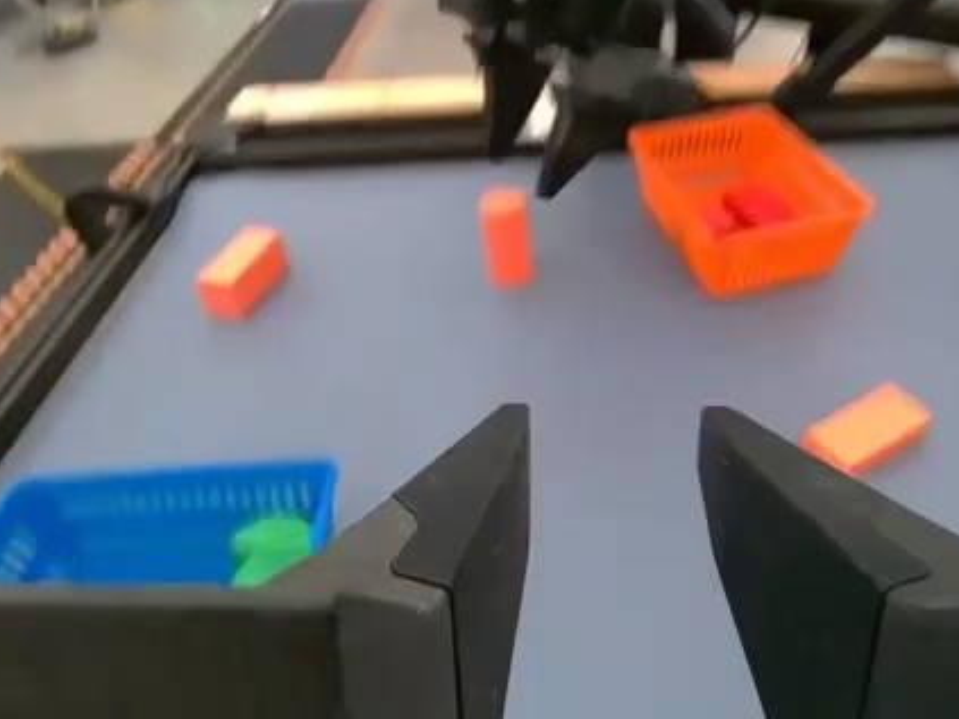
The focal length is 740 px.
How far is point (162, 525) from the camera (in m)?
0.349
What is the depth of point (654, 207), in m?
0.540
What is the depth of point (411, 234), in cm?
56.4
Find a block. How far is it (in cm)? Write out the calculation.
Location: (873, 427)
Endpoints: (853, 404), (885, 459)
Size in the image = sqrt((885 - 853)**2 + (459 - 404)**2) = 64 px
Actual size ~ 3.2 cm
Distance from the camera = focal length * actual size / size in the image = 740 * 3.2 / 64 = 37.0 cm
